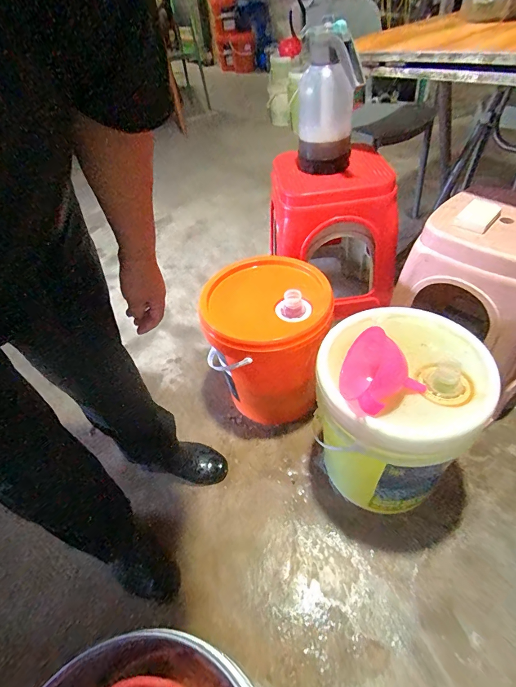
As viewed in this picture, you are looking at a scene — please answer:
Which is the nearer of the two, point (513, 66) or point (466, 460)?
point (513, 66)

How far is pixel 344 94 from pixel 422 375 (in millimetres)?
618

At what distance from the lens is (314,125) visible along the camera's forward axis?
0.871 m

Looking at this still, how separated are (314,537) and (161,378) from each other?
63.8 centimetres

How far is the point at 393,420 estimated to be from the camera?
1.827ft

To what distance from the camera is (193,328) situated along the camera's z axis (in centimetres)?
126.2

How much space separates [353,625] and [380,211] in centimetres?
90.2

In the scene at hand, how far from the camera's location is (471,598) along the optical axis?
0.693m

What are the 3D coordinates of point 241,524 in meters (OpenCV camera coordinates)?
(-0.037, 0.413, 0.819)

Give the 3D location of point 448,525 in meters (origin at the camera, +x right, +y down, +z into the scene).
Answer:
(0.414, 0.396, 0.782)

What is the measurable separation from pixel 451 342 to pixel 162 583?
745mm

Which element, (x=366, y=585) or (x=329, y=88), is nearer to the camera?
(x=366, y=585)

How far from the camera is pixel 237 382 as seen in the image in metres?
0.915

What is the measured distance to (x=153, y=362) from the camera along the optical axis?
1.162 m

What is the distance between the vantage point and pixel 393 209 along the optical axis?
0.908 m

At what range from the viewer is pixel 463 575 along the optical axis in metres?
0.720

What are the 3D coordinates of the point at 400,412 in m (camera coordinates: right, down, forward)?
(0.226, 0.110, 0.569)

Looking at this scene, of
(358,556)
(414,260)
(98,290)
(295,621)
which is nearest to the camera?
(98,290)

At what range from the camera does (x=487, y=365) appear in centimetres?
62.2

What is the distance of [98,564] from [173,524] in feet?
0.533

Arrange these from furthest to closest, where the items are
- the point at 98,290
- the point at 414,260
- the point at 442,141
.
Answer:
the point at 442,141 > the point at 414,260 > the point at 98,290

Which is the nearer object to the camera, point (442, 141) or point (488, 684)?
point (488, 684)

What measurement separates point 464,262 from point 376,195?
0.295 meters
